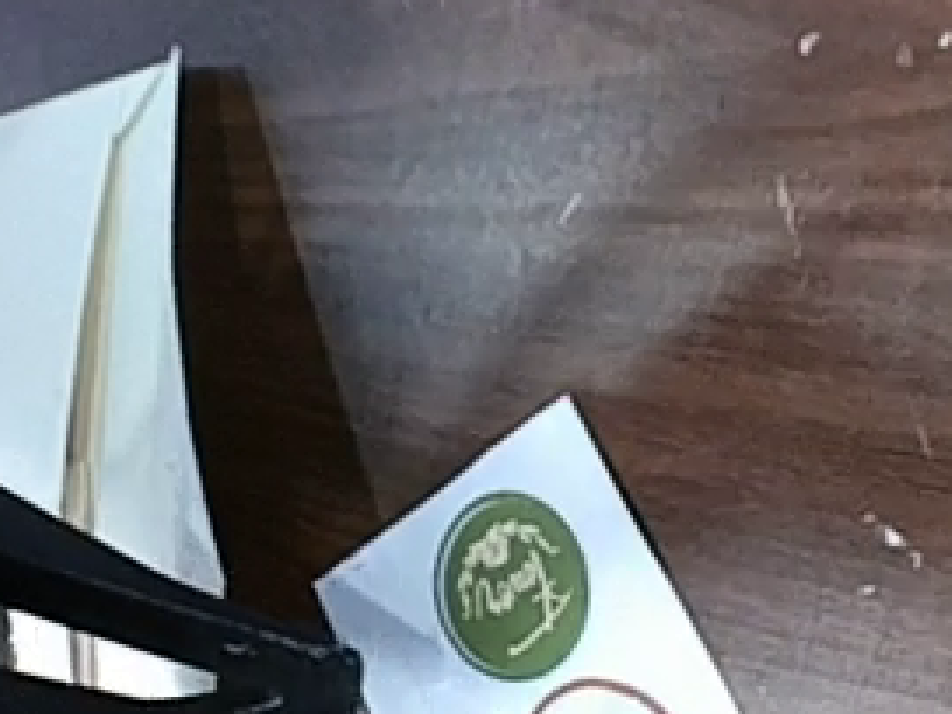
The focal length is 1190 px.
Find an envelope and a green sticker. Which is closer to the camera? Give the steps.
Envelope: at (47, 386), depth ≈ 29.0 cm
Green sticker: at (512, 568), depth ≈ 19.7 cm
Depths: 19.7 < 29.0
Closer to the camera: green sticker
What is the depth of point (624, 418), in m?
0.187
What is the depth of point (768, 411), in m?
0.171
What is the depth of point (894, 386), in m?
0.159
